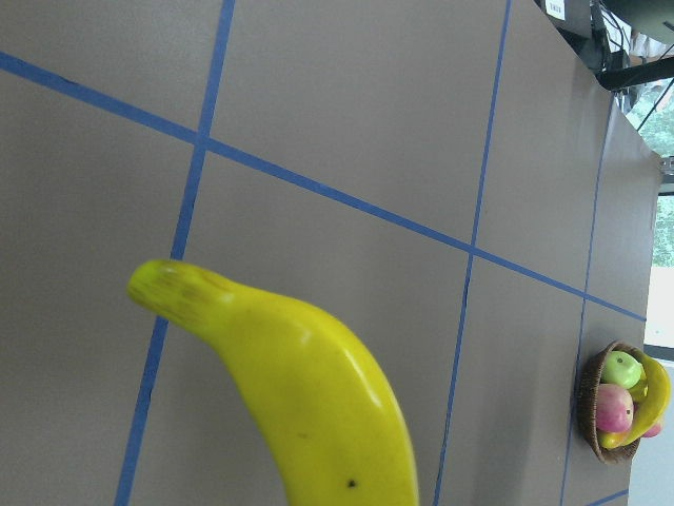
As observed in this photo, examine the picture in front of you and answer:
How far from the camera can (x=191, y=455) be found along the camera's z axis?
37.7cm

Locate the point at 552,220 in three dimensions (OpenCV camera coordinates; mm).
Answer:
(351, -56, 799)

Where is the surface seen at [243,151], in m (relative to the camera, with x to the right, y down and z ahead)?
(-0.076, -0.085, 0.399)

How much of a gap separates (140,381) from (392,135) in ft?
1.12

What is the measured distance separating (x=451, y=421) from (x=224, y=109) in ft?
1.52

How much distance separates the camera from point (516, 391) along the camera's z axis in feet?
2.41

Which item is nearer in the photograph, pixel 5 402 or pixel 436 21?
pixel 5 402

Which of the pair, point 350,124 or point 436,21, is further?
point 436,21

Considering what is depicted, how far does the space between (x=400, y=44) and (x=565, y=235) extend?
483mm

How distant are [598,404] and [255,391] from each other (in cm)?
88.1

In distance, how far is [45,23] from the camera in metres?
0.30

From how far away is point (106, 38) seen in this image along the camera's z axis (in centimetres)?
32.4

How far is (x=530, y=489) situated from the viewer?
77.9 centimetres

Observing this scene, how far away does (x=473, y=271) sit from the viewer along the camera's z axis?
0.64m

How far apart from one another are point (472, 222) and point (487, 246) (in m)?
0.05

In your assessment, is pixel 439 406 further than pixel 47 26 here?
Yes

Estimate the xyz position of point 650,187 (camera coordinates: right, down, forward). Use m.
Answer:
(0.745, -0.162, 1.159)

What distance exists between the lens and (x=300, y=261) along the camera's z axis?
444 millimetres

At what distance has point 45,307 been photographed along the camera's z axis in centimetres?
30.6

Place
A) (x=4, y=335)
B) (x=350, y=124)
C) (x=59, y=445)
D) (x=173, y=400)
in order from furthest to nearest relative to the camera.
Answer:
(x=350, y=124)
(x=173, y=400)
(x=59, y=445)
(x=4, y=335)

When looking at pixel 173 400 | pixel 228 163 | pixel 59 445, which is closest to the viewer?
pixel 59 445

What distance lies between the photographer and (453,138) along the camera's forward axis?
0.60 metres

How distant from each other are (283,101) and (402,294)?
24.5 cm
